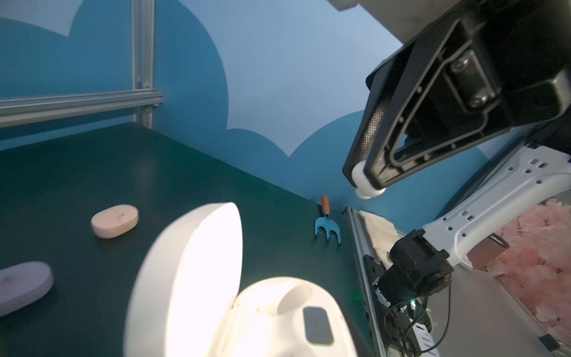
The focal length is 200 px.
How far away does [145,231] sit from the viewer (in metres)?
0.336

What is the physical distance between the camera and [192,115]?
2.011ft

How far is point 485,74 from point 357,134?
61 mm

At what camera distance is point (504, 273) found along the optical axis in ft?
2.185

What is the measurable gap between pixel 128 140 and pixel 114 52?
19.5 cm

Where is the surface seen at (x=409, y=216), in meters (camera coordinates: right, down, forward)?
(0.441, 0.060, 0.686)

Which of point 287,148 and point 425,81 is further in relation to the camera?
point 287,148

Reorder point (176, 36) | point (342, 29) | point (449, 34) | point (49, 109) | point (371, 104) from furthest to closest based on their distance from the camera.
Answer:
point (176, 36), point (342, 29), point (49, 109), point (371, 104), point (449, 34)

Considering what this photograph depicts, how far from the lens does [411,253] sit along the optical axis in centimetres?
34.9

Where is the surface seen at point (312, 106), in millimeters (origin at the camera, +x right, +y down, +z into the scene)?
(87, -235, 557)

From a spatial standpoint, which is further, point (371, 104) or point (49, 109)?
point (49, 109)

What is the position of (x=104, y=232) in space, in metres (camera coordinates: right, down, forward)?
(-0.255, 0.046, 0.290)

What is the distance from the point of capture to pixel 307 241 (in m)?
0.470

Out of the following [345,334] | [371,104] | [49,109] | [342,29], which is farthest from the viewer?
[342,29]

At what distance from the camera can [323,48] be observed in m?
0.490

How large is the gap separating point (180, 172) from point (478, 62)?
523mm

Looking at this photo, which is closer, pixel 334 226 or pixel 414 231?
pixel 414 231

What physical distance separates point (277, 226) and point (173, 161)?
31.0cm

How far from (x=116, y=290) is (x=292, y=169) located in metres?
0.504

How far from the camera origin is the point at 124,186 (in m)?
0.391

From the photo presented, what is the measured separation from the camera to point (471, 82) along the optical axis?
3.90 inches

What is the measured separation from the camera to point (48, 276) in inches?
8.68

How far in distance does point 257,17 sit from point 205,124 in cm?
29.6
